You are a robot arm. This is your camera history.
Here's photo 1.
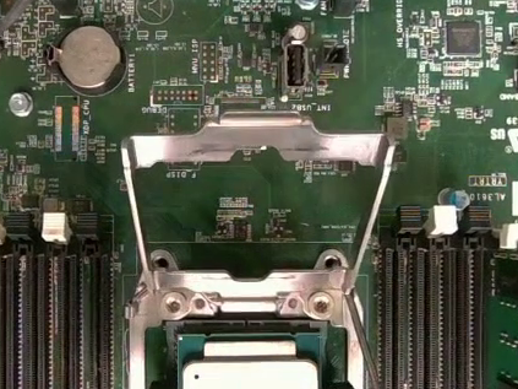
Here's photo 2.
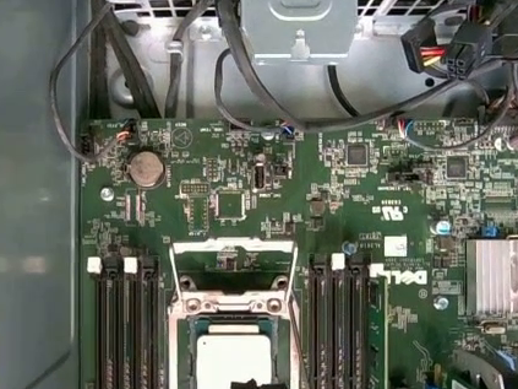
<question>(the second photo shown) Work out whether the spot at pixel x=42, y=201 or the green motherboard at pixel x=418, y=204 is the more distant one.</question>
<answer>green motherboard at pixel x=418, y=204</answer>
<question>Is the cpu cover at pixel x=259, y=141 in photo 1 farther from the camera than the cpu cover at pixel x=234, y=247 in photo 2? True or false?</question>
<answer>false</answer>
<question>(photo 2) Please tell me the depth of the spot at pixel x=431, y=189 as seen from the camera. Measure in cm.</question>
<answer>29.1</answer>
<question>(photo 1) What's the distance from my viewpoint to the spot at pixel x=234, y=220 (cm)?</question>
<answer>15.9</answer>
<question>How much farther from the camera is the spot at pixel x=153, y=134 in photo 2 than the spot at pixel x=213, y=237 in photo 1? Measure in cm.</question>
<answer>12.6</answer>
